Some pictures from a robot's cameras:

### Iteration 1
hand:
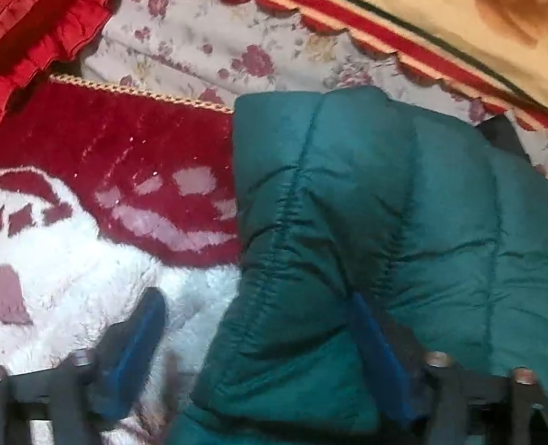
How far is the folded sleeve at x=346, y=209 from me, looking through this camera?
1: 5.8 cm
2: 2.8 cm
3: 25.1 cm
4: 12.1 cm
4
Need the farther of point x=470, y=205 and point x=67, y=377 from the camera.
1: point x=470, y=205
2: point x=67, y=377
1

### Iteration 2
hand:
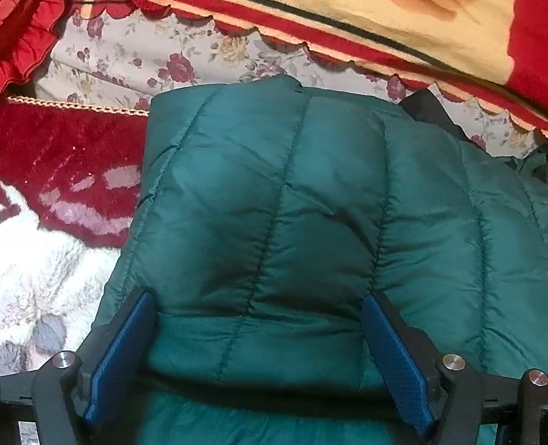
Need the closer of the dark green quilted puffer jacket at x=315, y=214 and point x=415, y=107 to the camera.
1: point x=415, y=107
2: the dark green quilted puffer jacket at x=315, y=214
2
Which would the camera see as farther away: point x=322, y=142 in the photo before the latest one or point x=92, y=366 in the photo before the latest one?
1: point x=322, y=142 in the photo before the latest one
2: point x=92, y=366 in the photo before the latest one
1
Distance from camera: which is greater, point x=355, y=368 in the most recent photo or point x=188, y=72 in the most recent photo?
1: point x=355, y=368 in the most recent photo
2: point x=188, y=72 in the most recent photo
2

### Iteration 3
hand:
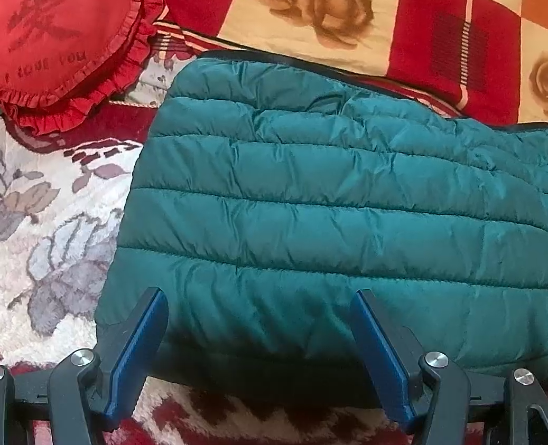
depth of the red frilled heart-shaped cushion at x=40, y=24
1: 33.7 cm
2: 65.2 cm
1
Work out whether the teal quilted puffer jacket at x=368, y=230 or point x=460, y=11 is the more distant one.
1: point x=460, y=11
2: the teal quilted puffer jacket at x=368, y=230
1
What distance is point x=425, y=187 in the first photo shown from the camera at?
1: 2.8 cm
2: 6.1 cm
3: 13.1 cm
3
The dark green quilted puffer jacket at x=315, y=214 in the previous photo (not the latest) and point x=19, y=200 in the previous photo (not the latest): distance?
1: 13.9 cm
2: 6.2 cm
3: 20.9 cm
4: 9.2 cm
3
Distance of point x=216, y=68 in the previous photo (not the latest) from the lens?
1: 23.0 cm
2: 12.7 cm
1
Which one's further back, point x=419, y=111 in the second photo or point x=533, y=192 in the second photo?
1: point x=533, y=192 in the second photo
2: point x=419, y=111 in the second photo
2
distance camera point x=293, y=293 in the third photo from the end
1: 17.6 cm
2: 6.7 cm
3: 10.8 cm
3
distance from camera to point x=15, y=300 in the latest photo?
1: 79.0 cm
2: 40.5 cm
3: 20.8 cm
3
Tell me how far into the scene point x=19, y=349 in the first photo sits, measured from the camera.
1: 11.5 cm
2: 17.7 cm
1
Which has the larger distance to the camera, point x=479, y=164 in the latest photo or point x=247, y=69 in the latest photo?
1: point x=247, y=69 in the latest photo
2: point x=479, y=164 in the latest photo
1
